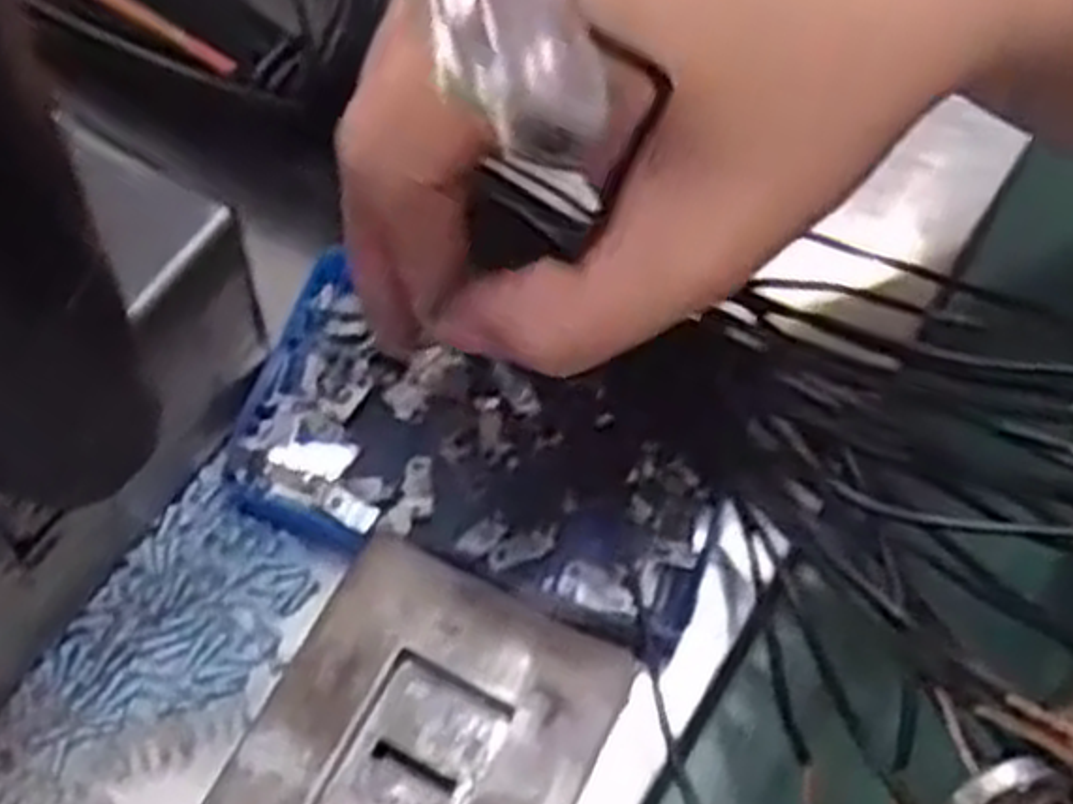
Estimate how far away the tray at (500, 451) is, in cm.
33.7
